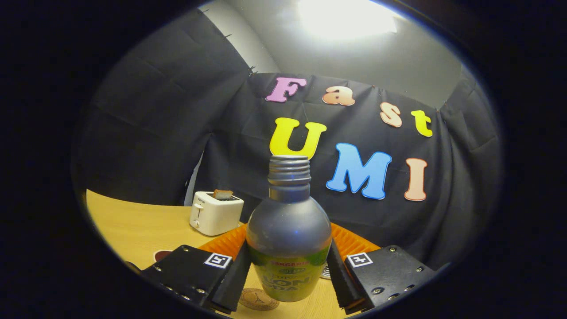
depth at the point at (x=354, y=165) (m): 0.694
distance camera to the point at (x=307, y=190) (m): 0.100
the point at (x=322, y=116) z-depth (m): 0.828
